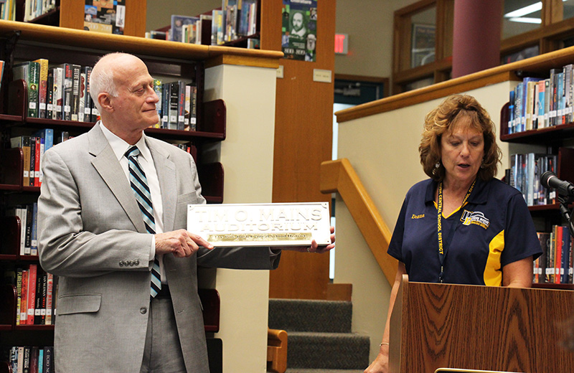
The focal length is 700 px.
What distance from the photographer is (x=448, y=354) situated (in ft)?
5.45

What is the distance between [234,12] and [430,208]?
457cm

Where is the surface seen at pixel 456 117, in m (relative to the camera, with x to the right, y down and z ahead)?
(0.59, -0.24, 2.43)

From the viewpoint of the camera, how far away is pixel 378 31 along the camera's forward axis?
32.2ft

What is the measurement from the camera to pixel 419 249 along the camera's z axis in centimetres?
237

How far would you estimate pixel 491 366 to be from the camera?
5.42ft

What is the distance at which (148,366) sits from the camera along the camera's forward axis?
2199mm

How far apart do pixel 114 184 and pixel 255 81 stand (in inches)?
74.9

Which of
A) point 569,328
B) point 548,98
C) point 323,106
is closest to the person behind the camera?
point 569,328

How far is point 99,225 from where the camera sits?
7.23ft

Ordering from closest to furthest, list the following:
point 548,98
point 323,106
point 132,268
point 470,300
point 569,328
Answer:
point 569,328
point 470,300
point 132,268
point 548,98
point 323,106

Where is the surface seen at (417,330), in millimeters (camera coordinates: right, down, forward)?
(310, 341, 1666)

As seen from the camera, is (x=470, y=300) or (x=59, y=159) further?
(x=59, y=159)

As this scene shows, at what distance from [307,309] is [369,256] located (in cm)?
62

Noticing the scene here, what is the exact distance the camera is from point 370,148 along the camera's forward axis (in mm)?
5520

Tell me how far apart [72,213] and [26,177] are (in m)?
1.58

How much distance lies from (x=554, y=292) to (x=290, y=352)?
342cm

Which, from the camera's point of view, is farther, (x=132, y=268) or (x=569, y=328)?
(x=132, y=268)

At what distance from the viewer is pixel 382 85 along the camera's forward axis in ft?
32.4

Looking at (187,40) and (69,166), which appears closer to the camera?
(69,166)

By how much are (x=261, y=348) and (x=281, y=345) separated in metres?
0.15

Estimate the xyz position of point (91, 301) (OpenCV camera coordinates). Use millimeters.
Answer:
(-602, 355, 2166)

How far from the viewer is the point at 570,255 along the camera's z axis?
3699 millimetres
